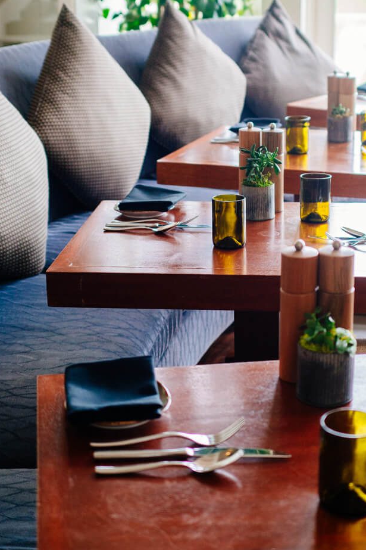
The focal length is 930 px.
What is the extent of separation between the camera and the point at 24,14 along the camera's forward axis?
4449 mm

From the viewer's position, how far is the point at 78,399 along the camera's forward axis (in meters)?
1.10

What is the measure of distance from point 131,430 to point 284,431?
17cm

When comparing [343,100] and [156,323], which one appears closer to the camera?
[156,323]

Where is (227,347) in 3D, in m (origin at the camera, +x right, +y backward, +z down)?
(0.15, -3.05, 0.23)

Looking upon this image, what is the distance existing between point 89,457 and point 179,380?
21 cm

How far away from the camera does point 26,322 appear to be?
1.98 metres

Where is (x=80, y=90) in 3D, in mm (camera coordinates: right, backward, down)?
(-300, -2721, -540)

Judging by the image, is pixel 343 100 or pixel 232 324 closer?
pixel 343 100

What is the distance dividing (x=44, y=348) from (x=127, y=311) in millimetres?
315

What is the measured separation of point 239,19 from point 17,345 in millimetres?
2522

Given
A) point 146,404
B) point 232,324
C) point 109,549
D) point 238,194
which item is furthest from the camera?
point 232,324

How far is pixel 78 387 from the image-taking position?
44.7 inches

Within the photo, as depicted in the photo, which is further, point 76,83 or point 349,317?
point 76,83

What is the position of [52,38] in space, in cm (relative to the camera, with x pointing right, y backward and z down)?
(-39, -273, -69)

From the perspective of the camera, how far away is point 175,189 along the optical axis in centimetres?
210

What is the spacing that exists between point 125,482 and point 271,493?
150mm

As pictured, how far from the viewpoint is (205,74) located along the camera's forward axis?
3.35 m

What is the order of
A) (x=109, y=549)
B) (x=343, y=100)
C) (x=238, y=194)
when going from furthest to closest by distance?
(x=343, y=100)
(x=238, y=194)
(x=109, y=549)

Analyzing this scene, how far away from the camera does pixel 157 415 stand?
3.54ft

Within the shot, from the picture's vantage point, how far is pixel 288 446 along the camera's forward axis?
1.04 meters

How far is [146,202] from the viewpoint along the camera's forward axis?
77.3 inches

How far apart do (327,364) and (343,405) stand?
6 centimetres
